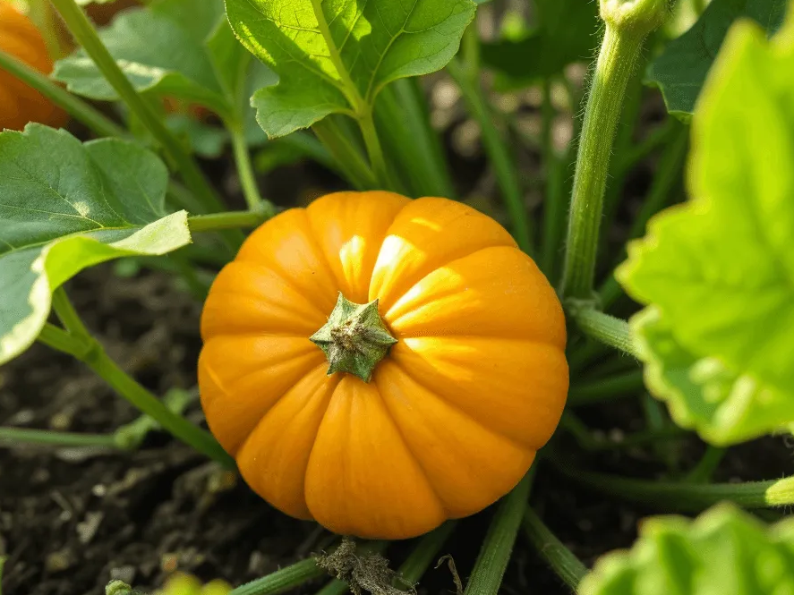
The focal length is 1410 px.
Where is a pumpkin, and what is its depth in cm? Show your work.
Pixel: (383, 362)
Edges: (201, 357), (564, 365)
Span in the image = √((564 - 201)² + (365 - 357)²) = 363 px
Physical span ≈ 13.8 cm
Depth = focal length · physical span / span in the image = 1410 · 13.8 / 363 = 53.6 cm
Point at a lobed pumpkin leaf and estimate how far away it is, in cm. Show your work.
Pixel: (171, 52)
Edges: (57, 63), (243, 48)
Span in the image = √((243 - 57)² + (63 - 48)²) = 187 px
Physical span ≈ 8.6 cm
Depth = focal length · physical span / span in the image = 1410 · 8.6 / 187 = 64.8 cm
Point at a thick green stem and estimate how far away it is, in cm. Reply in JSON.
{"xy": [112, 64], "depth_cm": 58.5}
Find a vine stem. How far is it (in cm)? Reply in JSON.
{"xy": [482, 592], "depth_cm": 52.7}
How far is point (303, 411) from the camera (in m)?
0.54
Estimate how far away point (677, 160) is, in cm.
65.7
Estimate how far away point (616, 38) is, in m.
0.51
